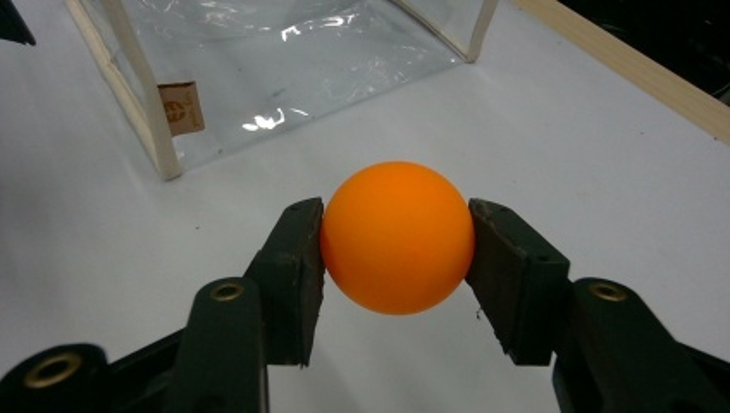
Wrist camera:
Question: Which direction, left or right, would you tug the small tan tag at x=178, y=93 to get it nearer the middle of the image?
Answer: Right.

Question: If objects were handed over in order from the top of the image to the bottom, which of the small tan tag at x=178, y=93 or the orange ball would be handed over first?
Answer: The small tan tag.

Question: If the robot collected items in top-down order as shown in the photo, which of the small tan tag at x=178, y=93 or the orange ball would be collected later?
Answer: The orange ball.

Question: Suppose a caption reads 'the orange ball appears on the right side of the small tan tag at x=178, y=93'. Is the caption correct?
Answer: Yes.

